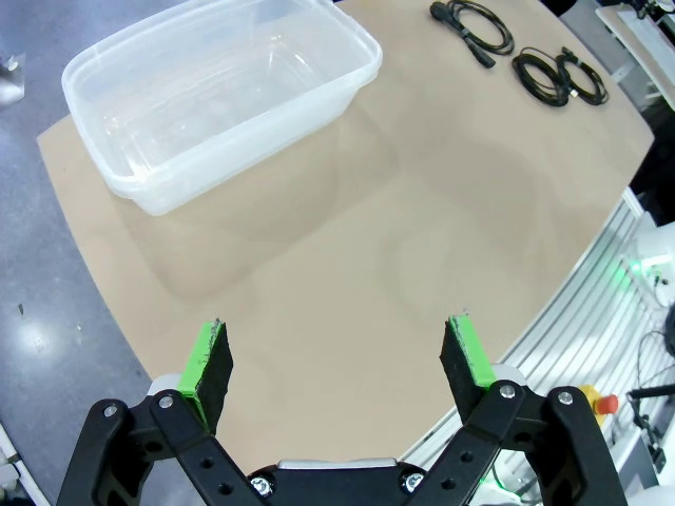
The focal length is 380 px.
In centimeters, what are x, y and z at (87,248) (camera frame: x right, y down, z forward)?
(-28.5, -1.3, 37.3)

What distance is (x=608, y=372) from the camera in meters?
0.66

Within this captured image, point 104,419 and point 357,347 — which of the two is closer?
point 104,419

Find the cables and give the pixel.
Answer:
[538, 77]

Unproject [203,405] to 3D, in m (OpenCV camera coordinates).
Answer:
(-0.040, 0.044, 0.105)

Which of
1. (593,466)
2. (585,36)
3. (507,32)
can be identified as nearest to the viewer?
(593,466)

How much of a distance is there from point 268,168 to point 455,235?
252 mm

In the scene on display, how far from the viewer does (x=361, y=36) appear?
0.40m

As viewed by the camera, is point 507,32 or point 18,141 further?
point 18,141

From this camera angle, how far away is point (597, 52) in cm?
207.5

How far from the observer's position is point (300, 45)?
0.48 meters

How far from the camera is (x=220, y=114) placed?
44.3 centimetres

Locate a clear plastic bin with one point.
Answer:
[223,89]

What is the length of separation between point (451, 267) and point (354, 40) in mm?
305

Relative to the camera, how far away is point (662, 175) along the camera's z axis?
4.686 feet

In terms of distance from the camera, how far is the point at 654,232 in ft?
2.39

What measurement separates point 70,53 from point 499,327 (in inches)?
83.97

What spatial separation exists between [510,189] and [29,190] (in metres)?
1.64

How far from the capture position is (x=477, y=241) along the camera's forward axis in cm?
48.6
